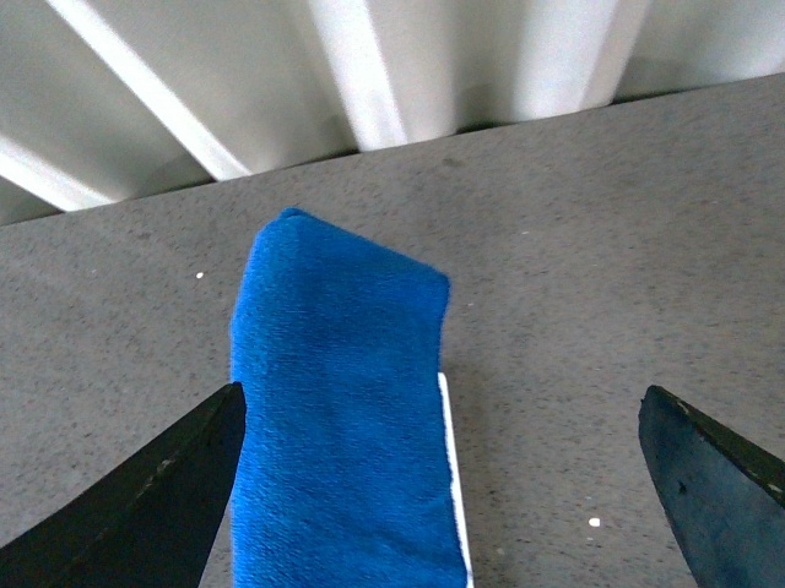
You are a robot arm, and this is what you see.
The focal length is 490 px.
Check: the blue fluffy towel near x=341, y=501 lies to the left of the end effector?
Yes

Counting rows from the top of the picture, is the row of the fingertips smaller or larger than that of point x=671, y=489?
Smaller

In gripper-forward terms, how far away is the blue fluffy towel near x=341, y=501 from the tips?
5.7 cm

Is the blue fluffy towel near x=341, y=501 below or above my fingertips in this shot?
Below

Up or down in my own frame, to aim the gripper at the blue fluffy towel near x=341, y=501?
Down

